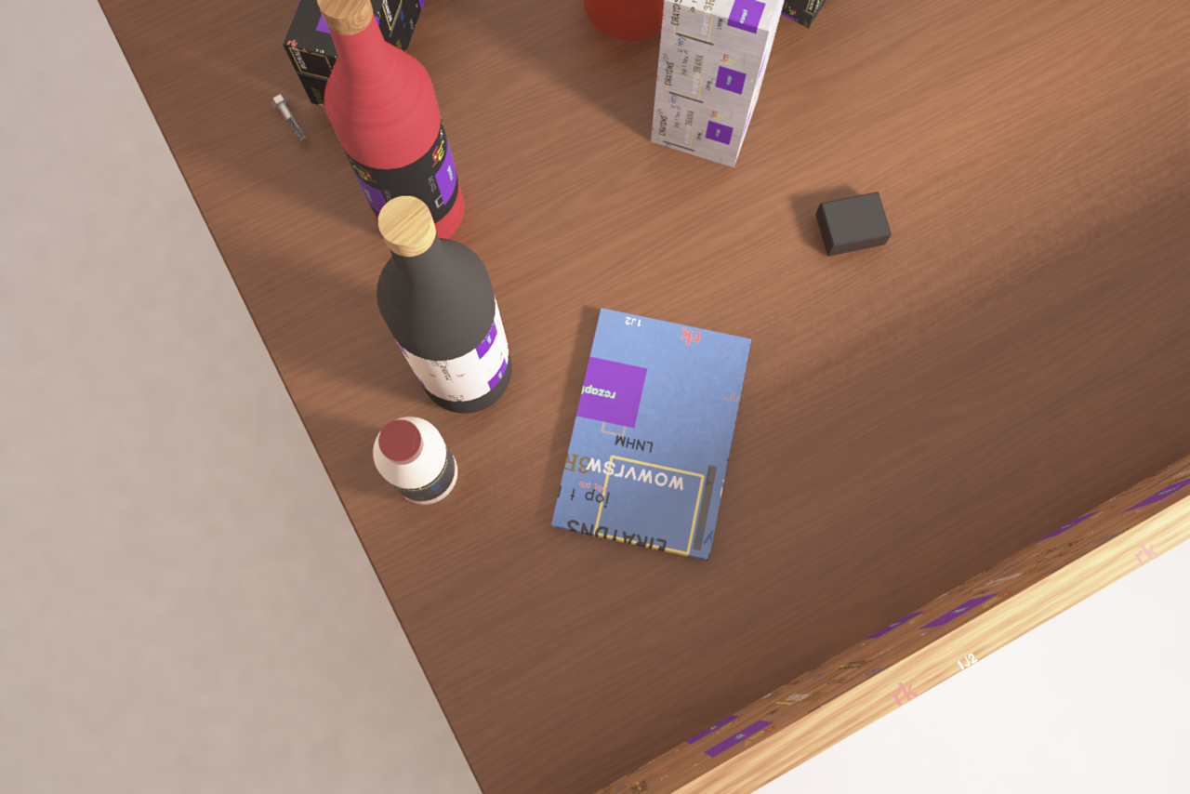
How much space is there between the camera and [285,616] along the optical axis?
1489mm

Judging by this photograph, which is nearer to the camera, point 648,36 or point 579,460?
point 579,460

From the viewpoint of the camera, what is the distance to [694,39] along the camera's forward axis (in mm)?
805

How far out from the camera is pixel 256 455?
1.545m

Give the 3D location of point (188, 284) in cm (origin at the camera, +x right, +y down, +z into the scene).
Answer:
(-58.6, -16.2, 160.9)

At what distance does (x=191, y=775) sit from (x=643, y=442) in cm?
90.2

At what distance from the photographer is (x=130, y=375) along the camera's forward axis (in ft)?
5.166

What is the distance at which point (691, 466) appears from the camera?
2.911 feet

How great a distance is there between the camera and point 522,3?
100.8 centimetres

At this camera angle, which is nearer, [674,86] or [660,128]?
[674,86]

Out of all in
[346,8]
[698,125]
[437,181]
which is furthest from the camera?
[698,125]

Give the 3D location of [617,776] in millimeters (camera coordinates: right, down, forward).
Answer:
(17, 286, 839)

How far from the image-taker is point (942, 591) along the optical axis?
87.3cm

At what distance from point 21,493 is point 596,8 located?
42.31 inches

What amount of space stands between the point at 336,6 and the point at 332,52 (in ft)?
0.774

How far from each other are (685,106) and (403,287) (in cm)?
32.4

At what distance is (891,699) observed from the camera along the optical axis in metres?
0.600
